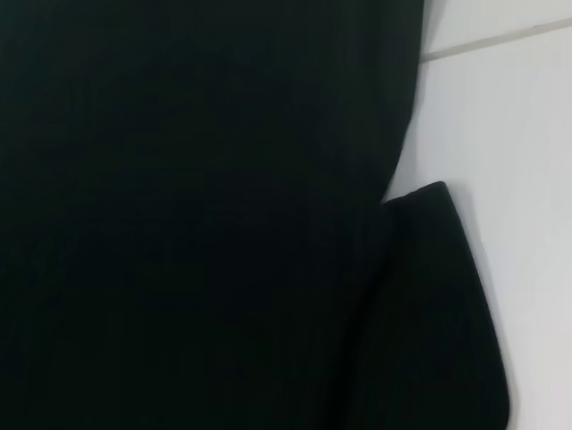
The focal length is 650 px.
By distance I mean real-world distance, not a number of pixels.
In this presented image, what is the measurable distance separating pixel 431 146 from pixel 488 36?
0.218ft

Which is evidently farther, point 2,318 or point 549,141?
point 2,318

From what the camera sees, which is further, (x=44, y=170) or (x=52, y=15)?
(x=52, y=15)

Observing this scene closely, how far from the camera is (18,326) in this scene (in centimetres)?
38.5

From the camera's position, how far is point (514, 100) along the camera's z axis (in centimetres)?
30.9

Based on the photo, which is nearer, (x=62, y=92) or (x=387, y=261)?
(x=387, y=261)

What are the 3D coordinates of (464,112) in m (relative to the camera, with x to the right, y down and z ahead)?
(0.086, -0.050, 0.319)

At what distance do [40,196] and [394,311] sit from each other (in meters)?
0.27

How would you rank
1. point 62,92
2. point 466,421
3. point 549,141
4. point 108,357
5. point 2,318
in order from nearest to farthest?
point 466,421 → point 549,141 → point 108,357 → point 2,318 → point 62,92

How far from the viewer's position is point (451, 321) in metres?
0.27

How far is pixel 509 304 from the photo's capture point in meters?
0.26

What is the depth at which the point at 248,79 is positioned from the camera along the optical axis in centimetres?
40.3

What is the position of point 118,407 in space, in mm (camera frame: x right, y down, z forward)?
(-83, 95, 324)

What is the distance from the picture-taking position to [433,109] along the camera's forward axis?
12.95 inches

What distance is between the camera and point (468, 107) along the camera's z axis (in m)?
0.32

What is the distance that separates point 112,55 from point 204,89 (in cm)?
11.2

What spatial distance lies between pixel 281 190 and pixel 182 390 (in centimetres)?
11.2

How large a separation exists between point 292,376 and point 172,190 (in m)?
0.15

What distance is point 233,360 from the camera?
1.001ft

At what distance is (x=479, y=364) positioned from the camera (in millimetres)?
255

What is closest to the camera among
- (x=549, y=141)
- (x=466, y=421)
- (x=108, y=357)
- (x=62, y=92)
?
(x=466, y=421)

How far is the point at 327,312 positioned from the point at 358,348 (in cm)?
2.3

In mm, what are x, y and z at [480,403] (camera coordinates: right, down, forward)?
(73, 71, 247)
